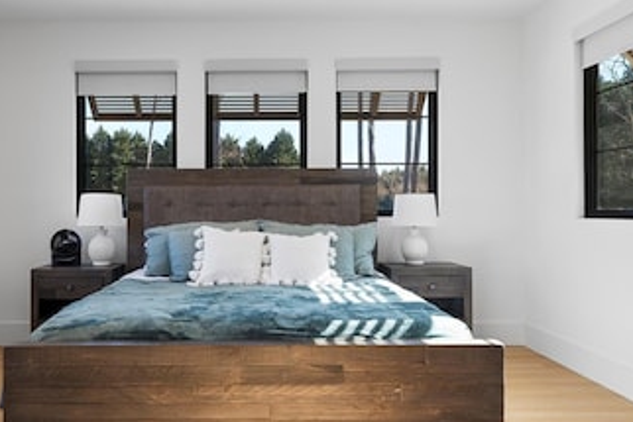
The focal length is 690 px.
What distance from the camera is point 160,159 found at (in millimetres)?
5070

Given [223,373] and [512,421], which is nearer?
[223,373]

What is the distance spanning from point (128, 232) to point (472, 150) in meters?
2.54

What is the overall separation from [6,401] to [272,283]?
1.61 meters

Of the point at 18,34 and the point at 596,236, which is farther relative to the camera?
the point at 18,34

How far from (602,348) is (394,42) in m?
2.47

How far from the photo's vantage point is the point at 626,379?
3722mm

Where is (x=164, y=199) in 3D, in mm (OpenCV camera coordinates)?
(-1055, -82, 4714)

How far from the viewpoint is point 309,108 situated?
4.98 meters

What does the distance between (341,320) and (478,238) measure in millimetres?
2721

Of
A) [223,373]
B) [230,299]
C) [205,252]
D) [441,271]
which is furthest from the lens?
[441,271]

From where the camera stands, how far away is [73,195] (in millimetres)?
4966

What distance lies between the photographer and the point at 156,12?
4677mm

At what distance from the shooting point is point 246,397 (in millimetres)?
2457

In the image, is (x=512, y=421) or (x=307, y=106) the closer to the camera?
(x=512, y=421)

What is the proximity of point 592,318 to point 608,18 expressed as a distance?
171 cm

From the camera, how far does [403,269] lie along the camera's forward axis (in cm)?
458

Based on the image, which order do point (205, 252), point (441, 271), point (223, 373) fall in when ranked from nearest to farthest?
1. point (223, 373)
2. point (205, 252)
3. point (441, 271)

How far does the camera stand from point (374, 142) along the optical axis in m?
5.14

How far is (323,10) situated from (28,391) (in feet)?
10.7

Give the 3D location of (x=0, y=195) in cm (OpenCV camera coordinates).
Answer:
(-231, -12, 494)

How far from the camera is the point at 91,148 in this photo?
5.06m

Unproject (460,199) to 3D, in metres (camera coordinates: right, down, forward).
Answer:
(1.05, -0.09, 5.12)
